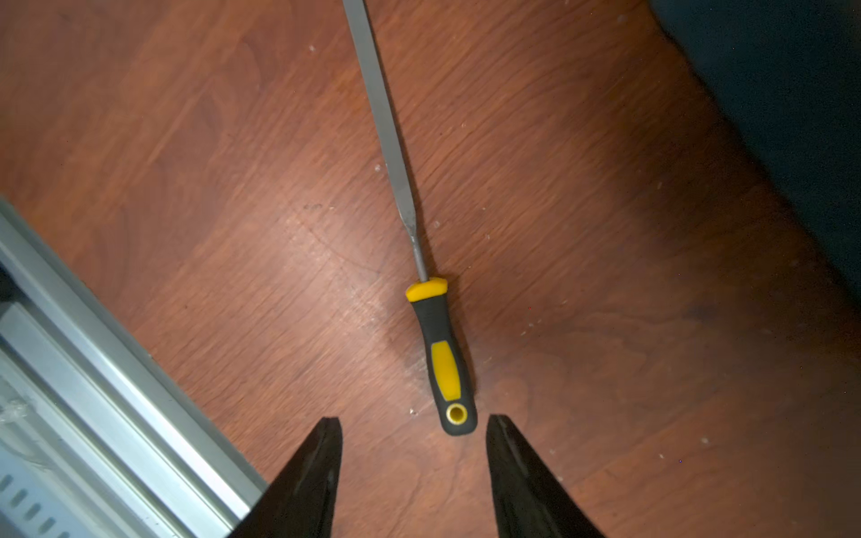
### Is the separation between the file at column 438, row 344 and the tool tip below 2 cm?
No

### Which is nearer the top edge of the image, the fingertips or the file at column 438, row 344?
The file at column 438, row 344

